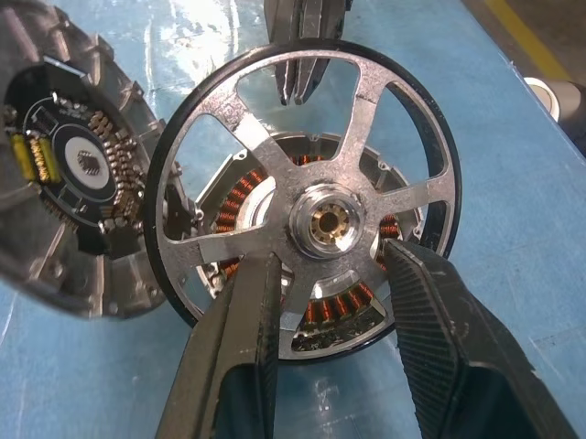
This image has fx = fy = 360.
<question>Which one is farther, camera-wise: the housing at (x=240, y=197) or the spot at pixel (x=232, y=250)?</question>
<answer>the housing at (x=240, y=197)</answer>
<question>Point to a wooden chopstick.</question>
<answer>I don't see a wooden chopstick.</answer>
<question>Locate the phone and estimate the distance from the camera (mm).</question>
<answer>This image doesn't seem to have a phone in it.</answer>
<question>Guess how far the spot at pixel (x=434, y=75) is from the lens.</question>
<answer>about 224 mm</answer>
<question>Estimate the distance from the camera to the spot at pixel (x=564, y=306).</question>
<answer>about 162 mm</answer>
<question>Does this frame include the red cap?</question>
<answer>no</answer>
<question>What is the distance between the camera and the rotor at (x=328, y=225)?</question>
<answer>about 96 mm</answer>
